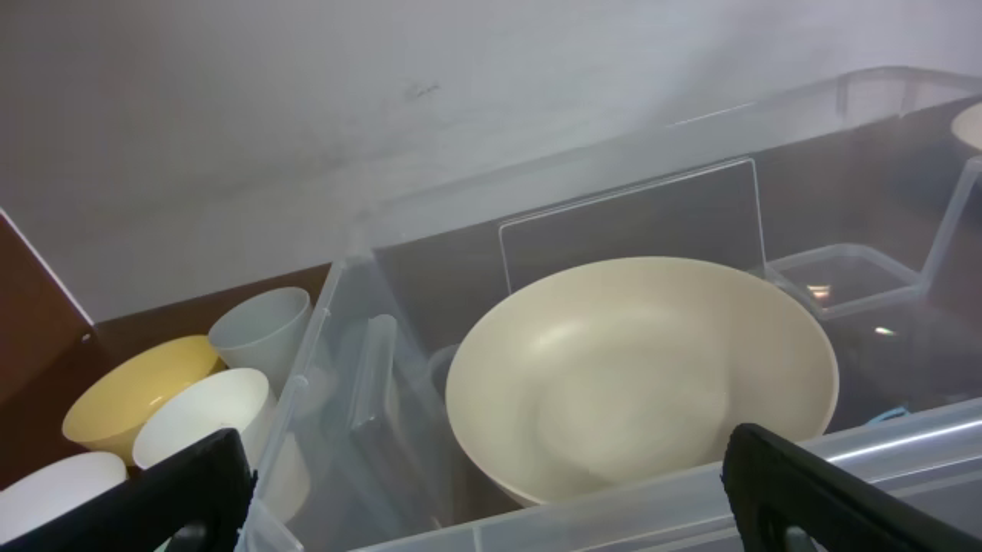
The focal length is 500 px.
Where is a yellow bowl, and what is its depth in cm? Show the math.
Pixel: (108, 416)
Edge pixels: (89, 448), (194, 336)
Span in pixels = √((194 − 89)² + (448 − 336)²) = 154 px
True span ≈ 11.4 cm
Depth = focal length × true span / span in pixels = 500 × 11.4 / 154 = 37.0 cm
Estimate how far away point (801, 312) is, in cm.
25.6
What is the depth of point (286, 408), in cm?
18.1
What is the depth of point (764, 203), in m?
0.372
